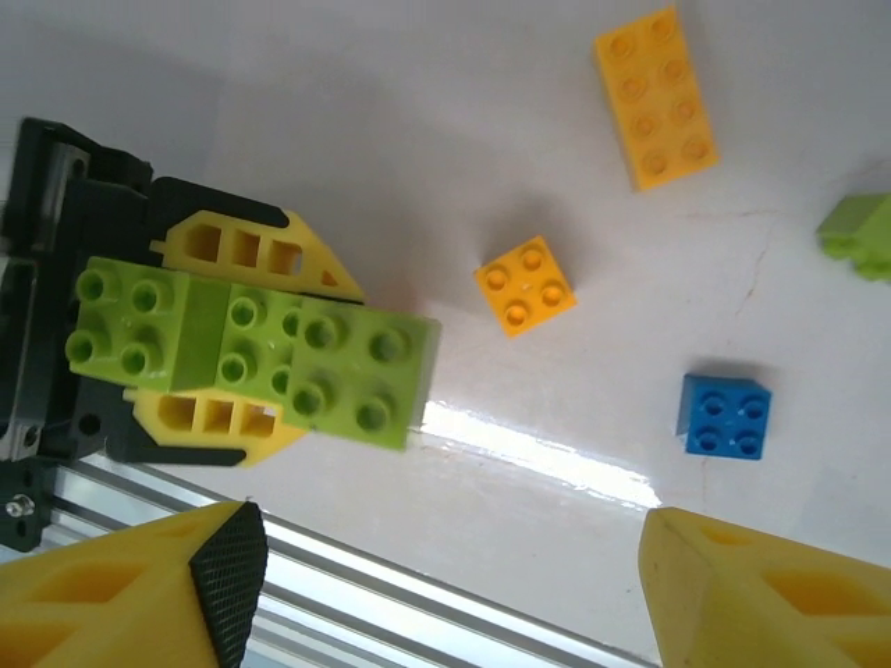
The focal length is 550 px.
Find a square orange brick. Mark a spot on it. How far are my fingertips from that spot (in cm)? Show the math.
Where the fingertips would meet: pixel (450, 529), depth ≈ 9.4 cm
Square orange brick: pixel (528, 285), depth ≈ 21.8 cm
Ahead = object depth - fingertip depth = 21.8 - 9.4 = 12.4 cm
Right of the fingertips ≈ 3.3 cm
Down from the fingertips ≈ -5.3 cm
Straight-line distance = √(ahead² + right² + down²) = √(12.4² + 3.3² + (-5.3)²) = 13.9 cm
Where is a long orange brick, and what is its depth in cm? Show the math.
Pixel: (657, 98)
Opposite edges: (612, 112), (698, 85)
Size in pixels = √((698 - 612)² + (112 - 85)²) = 90 px
Real size ≈ 3.3 cm
Distance = focal length · real size / size in pixels = 550 · 3.3 / 90 = 20.2 cm
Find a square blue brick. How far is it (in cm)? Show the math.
Pixel: (724, 415)
Opposite edges: (719, 457), (728, 377)
Size in pixels = √((728 - 719)² + (457 - 377)²) = 81 px
Real size ≈ 3.5 cm
Distance = focal length · real size / size in pixels = 550 · 3.5 / 81 = 23.8 cm
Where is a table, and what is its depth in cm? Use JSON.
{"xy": [419, 139], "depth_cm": 25.2}
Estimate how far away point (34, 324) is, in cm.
15.0
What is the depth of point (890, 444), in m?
0.24
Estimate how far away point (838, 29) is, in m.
0.21
